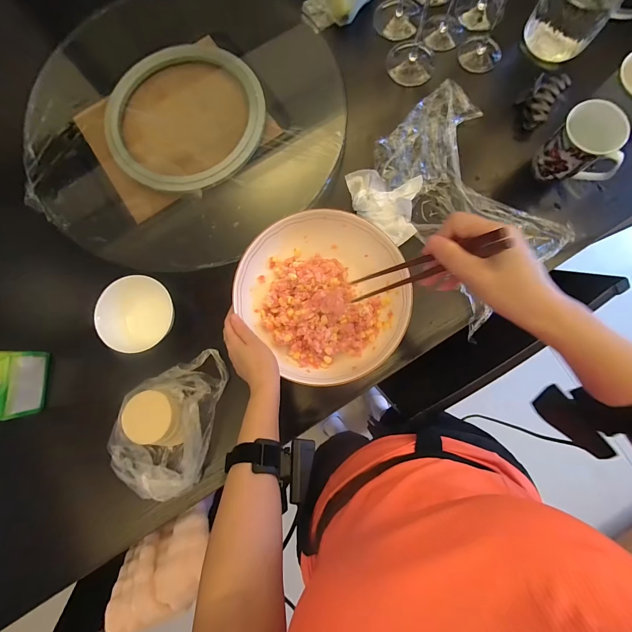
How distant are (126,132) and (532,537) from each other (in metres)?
0.776

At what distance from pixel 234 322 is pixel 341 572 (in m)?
0.310

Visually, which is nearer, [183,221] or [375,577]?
[375,577]

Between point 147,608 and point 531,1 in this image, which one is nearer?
point 147,608

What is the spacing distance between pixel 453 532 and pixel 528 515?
0.161 ft

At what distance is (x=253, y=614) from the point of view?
239mm

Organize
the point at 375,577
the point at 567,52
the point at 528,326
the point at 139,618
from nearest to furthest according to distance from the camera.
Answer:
the point at 375,577
the point at 528,326
the point at 139,618
the point at 567,52

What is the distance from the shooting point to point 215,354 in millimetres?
510

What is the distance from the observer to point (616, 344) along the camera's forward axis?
0.224 meters

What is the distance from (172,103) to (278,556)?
29.18 inches

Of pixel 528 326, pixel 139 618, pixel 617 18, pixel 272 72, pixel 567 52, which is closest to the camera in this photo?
pixel 528 326

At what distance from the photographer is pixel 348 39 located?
0.619 m

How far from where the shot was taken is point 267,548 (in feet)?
0.936

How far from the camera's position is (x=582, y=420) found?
11.03 inches

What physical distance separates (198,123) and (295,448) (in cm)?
60.5

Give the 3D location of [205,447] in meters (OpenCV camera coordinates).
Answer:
(-0.170, 0.203, 0.470)

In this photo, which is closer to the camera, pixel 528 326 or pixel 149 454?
pixel 528 326

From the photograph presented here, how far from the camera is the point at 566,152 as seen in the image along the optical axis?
1.539ft

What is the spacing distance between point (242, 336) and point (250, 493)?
0.193 metres

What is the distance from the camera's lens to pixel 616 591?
151 mm

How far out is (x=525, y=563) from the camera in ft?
0.549

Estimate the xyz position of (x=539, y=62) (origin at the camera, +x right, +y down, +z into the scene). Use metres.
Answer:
(0.438, -0.497, 0.597)

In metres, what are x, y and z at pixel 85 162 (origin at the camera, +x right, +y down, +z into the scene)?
(-0.446, -0.296, 0.590)
